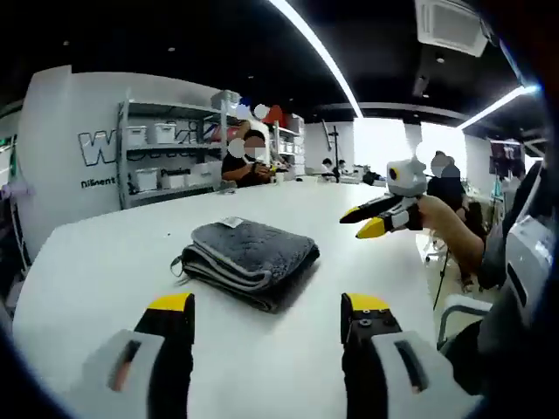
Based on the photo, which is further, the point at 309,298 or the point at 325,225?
the point at 325,225

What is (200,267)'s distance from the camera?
255 mm

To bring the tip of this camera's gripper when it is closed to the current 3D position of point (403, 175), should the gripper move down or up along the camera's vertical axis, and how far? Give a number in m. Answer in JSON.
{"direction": "up", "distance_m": 0.120}

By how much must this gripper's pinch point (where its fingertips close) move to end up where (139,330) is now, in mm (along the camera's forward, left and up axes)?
(-68, 64, -7)

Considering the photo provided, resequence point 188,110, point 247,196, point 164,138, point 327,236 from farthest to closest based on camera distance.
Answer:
point 188,110
point 164,138
point 247,196
point 327,236

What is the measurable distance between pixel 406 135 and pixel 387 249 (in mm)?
7010

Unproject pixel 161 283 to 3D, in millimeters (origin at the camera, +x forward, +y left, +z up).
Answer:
(249, 192, -119)

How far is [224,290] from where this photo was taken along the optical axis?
0.832 ft

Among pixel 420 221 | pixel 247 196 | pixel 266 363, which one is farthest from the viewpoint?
pixel 247 196

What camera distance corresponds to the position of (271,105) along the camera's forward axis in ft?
15.633

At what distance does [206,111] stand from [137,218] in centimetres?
248.9

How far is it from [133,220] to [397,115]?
7269mm

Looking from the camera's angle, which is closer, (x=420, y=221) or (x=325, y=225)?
(x=420, y=221)

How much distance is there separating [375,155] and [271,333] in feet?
22.869

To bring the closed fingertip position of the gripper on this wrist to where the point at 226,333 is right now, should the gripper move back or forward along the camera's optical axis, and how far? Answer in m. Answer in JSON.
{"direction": "forward", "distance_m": 0.047}

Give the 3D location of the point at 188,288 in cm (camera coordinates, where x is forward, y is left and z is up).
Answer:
(24.8, 13.7, -12.0)

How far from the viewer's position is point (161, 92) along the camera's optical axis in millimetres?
2176

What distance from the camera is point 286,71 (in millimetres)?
3038

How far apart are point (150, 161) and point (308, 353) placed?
3.095 meters

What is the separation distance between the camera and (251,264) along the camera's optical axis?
23.1 cm

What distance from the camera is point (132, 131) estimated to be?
153.4 cm

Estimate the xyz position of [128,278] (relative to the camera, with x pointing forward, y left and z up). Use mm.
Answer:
(241, 270, -121)

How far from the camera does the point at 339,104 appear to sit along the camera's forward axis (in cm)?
492.4

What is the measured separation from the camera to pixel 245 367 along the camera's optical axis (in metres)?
0.128

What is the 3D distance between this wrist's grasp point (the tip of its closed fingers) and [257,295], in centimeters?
10.7

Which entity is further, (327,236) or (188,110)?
(188,110)

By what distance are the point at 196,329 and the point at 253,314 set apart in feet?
0.246
